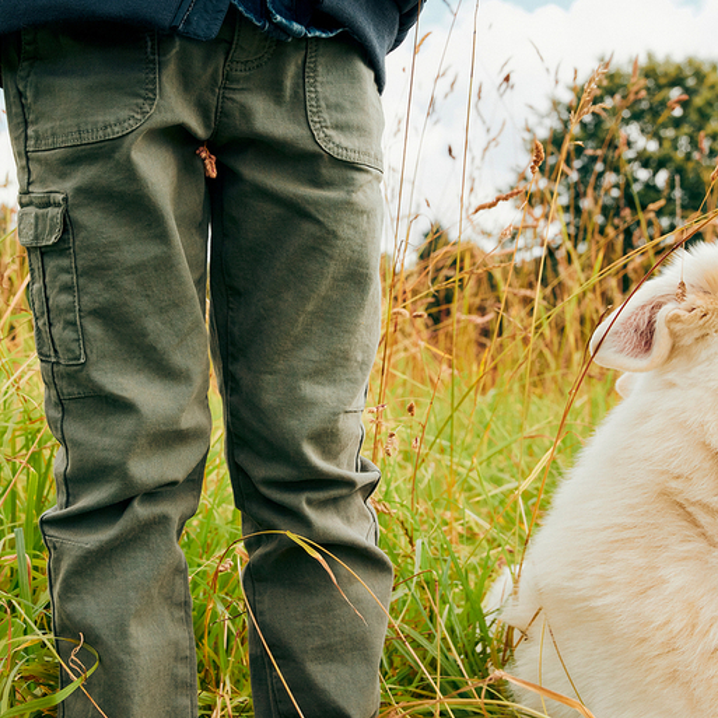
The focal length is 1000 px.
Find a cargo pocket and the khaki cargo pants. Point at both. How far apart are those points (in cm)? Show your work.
Cargo pocket: at (52, 277), depth ≈ 78.6 cm
Khaki cargo pants: at (156, 405), depth ≈ 79.7 cm
Gap in the image plane ≈ 12.9 cm
Depth gap = 79.7 - 78.6 = 1.1 cm
Straight-line distance = √(gap in the image plane² + depth gap²) = √(12.9² + 1.1²) = 12.9 cm
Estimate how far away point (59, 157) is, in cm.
76.6
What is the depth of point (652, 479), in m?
0.844
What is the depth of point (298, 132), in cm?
79.8
